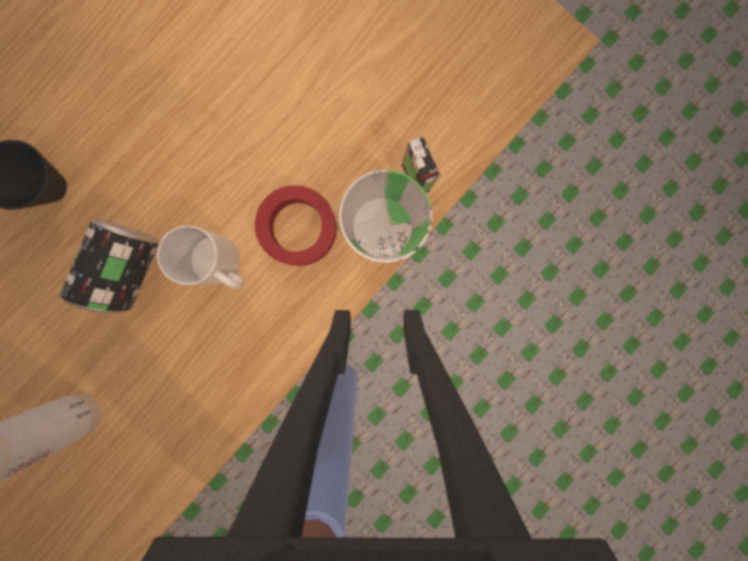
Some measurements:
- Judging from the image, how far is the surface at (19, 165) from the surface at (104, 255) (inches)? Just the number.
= 8.5
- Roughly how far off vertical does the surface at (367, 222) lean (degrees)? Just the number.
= 90
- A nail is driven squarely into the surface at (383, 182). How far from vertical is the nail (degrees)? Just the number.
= 81
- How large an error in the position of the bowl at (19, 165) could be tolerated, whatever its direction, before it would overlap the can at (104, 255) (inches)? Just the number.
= 3.0
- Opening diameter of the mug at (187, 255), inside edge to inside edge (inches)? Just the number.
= 2.8
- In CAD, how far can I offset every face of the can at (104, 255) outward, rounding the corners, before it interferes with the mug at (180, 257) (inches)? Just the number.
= 1.3
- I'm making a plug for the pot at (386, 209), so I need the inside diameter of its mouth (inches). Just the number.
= 4.4
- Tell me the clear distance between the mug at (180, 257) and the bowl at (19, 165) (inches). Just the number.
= 7.2
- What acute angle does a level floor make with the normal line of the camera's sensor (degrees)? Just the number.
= 88
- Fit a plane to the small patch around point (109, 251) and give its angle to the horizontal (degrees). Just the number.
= 26
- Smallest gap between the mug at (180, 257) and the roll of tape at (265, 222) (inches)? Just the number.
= 1.5
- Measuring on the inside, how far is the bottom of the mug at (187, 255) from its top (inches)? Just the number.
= 2.6
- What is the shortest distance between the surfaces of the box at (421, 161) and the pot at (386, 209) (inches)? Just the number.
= 0.3
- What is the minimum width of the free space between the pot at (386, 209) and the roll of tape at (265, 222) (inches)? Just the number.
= 0.7
